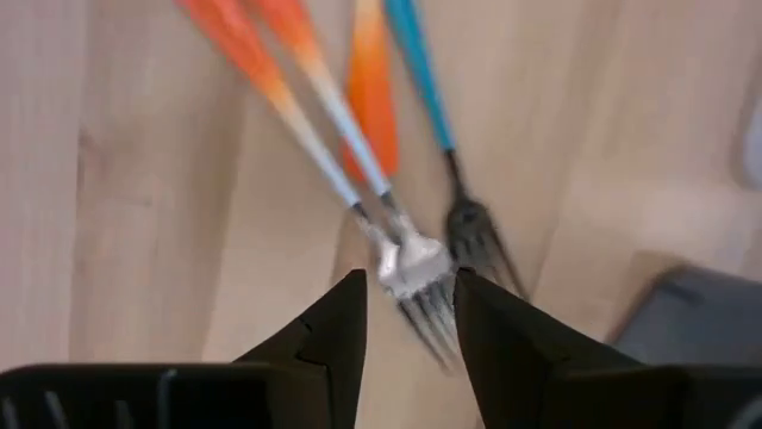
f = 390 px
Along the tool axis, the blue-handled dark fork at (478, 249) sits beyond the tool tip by 2.0 inches.
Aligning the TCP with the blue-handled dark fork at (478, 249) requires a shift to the right.
